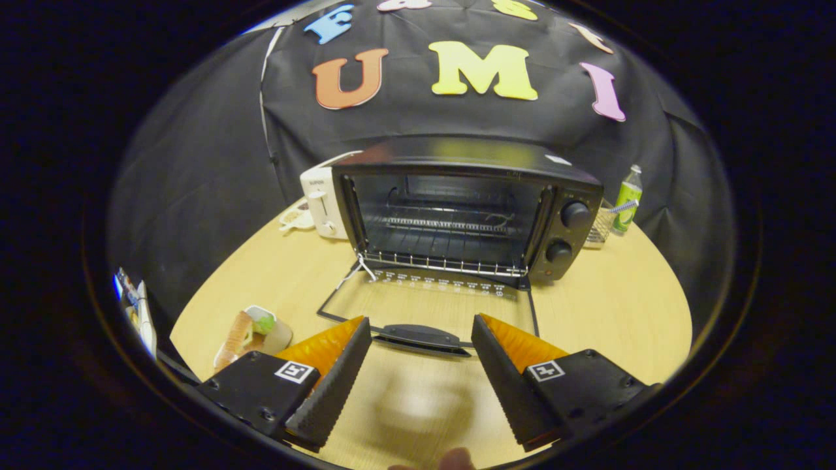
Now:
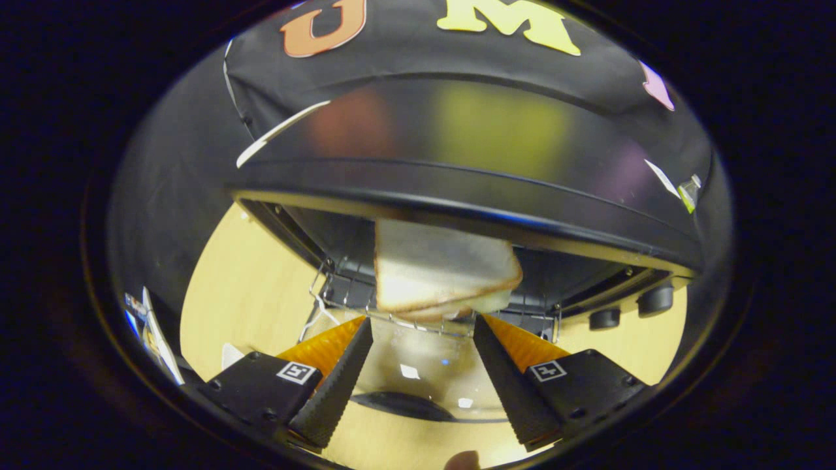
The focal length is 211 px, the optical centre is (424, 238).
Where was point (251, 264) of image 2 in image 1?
[291, 264]
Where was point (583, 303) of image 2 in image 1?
[540, 251]
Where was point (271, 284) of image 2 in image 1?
[312, 275]
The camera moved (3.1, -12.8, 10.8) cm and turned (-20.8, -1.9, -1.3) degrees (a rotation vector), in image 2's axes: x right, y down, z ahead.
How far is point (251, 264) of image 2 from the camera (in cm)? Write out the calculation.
Same point in image 1: (291, 264)
Lens distortion: too large to triangulate
Estimated depth ≈ 25.3 cm
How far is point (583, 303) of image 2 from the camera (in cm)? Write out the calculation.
Same point in image 1: (540, 251)
Lens distortion: too large to triangulate
Estimated depth ≈ 12.7 cm
